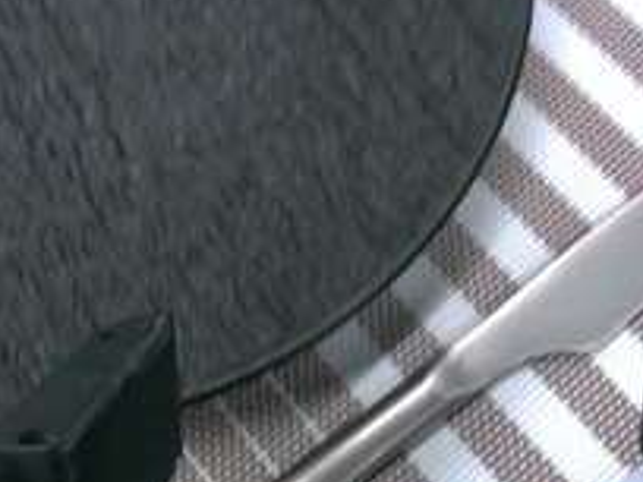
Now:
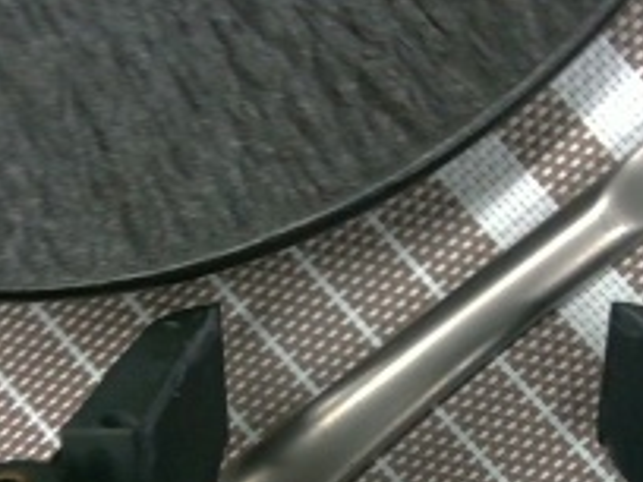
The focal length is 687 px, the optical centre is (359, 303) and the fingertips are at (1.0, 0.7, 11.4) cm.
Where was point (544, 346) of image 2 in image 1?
[397, 481]
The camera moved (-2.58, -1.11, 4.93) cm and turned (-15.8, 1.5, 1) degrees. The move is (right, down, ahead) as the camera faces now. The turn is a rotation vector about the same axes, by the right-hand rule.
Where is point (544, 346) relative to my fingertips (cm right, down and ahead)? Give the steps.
Match in image 1: (397, 481)
Lens distortion: small
Corrected for the turn = (397, 481) rotated by (15.8, -1.5, -1) degrees = (379, 287)
Shift in x = 379 - 544 = -165 px
Pixels from centre = 379 - 359 = 20 px
Depth = (focal length * move right - pixels from centre * move ahead) / shift = (687 * (-2.58) - 20 * 4.93) / (-165) = (-1772.46 - 98.6) / (-165) = -1871.06 / (-165) = 11.3 cm
Right of the camera = (x - centre x) * depth / focal length = (544 - 359) * 11.3 / 687 = 3.0 cm
Down from the camera = (y - centre y) * depth / focal length = (346 - 303) * 11.3 / 687 = 0.7 cm
From the fingertips = (right, down, depth) - fingertips = (3.0, 0.7, 11.3) - (1.0, 0.7, 11.4) = (2.0, 0.0, -0.1) cm
Between the fingers? maybe
